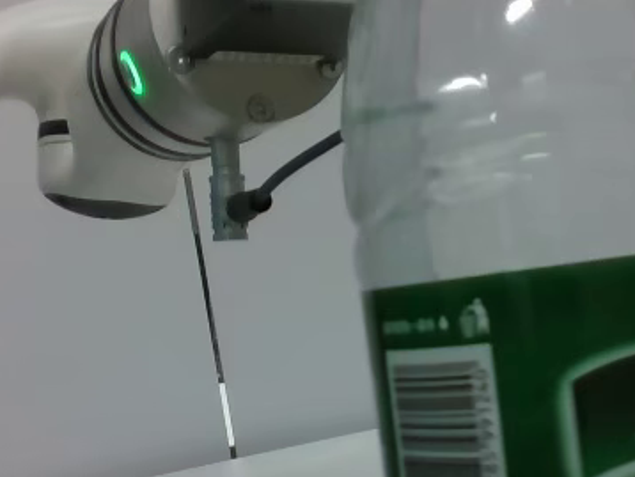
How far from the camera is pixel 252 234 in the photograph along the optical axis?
0.787m

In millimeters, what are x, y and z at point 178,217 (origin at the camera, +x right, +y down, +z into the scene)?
(-99, -15, 778)

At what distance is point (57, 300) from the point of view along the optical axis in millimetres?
767

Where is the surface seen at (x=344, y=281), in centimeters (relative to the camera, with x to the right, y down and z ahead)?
(2.0, 3.2, 80.4)

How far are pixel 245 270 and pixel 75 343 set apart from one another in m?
0.130

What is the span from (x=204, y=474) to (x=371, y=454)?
0.387 feet

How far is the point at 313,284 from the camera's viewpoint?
0.799 m

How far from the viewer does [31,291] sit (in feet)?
2.502

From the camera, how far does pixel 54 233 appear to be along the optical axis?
0.762 metres

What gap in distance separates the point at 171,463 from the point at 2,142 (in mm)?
257

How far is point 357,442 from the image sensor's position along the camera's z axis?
2.548 feet

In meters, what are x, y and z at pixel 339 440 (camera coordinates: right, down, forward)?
(0.016, 0.149, 0.782)

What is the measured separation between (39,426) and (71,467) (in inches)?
1.48

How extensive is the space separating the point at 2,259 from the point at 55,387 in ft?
0.318

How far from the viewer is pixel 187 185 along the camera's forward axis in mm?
774

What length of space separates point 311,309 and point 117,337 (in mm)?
141

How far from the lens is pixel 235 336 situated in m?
0.796

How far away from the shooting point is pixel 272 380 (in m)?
0.804
